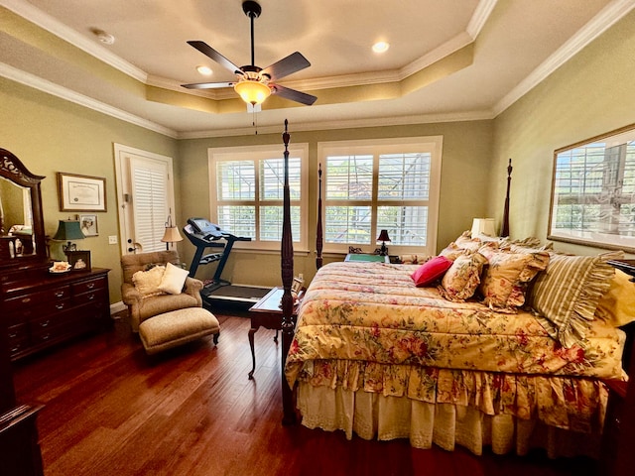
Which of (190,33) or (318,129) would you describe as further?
(318,129)

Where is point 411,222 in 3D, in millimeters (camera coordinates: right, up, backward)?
(1397, 229, -3873)

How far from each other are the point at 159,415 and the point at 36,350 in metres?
1.63

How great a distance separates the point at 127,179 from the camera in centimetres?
374

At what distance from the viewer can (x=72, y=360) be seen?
8.24 ft

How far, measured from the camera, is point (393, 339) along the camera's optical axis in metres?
1.57

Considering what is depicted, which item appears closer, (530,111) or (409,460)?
(409,460)

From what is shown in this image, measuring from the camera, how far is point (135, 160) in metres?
3.83

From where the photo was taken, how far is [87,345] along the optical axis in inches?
110

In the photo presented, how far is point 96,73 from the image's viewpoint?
8.57ft

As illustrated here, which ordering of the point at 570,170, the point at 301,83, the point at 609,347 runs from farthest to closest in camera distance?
the point at 301,83 → the point at 570,170 → the point at 609,347

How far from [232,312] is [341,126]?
322 centimetres

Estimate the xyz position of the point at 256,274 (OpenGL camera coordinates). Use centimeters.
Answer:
(-105, -62, -448)

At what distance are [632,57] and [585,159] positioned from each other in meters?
0.62

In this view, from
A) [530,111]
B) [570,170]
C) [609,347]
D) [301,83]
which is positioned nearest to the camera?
[609,347]

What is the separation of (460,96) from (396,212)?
1.61 meters

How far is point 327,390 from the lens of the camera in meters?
1.70

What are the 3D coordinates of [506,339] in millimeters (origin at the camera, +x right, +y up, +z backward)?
(1067, -574, -1468)

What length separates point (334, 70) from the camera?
3.00 m

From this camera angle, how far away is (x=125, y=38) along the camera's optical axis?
7.92 feet

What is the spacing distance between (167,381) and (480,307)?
8.31 feet

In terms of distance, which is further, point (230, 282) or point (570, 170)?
point (230, 282)

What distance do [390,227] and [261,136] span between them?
8.34ft
